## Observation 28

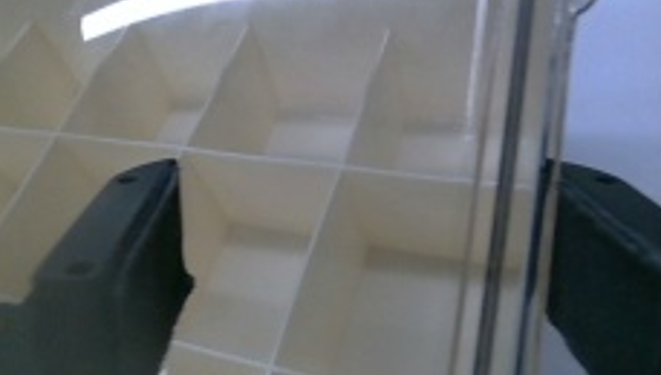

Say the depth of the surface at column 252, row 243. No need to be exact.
24 cm.
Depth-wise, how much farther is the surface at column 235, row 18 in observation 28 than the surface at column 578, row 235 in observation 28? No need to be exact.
16 cm.
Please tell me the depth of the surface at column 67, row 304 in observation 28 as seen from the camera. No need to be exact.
7 cm.
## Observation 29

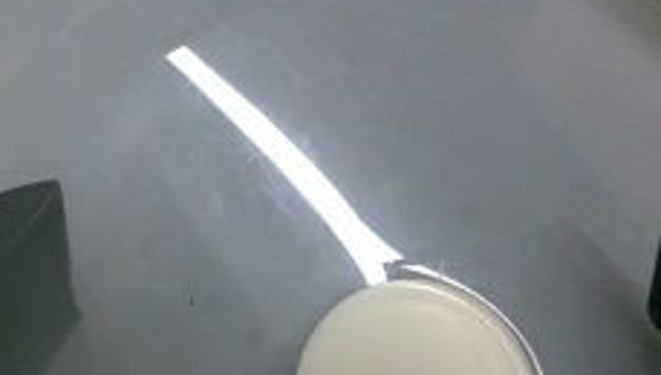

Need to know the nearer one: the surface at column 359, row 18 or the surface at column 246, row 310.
The surface at column 246, row 310.
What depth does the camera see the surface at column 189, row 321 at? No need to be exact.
10 cm.
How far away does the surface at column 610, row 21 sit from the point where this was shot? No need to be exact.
13 cm.
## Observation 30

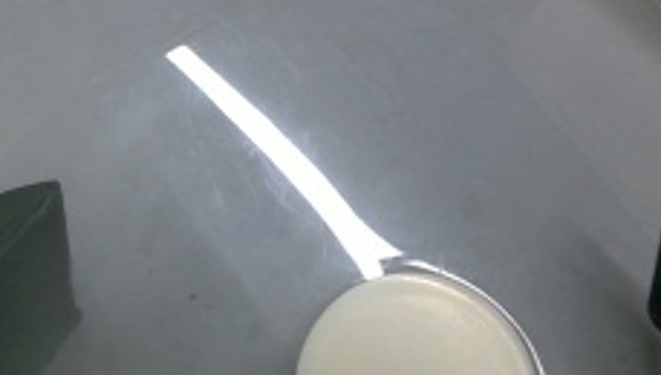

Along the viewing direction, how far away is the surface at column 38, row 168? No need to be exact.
12 cm.
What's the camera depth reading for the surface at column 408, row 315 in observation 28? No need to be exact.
21 cm.
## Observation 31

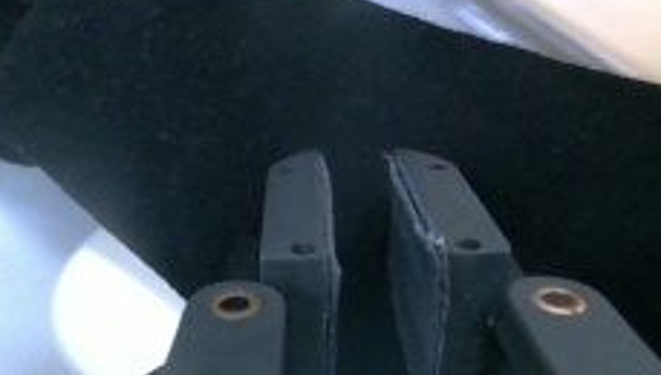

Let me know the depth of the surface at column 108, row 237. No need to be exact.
11 cm.
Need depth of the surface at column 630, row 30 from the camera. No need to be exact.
13 cm.
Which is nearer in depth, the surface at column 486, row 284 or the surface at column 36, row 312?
The surface at column 486, row 284.
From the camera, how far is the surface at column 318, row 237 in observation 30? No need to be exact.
11 cm.
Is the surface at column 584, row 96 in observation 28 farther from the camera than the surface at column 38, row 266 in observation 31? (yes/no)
Yes.
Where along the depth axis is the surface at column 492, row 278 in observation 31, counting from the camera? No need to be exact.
7 cm.
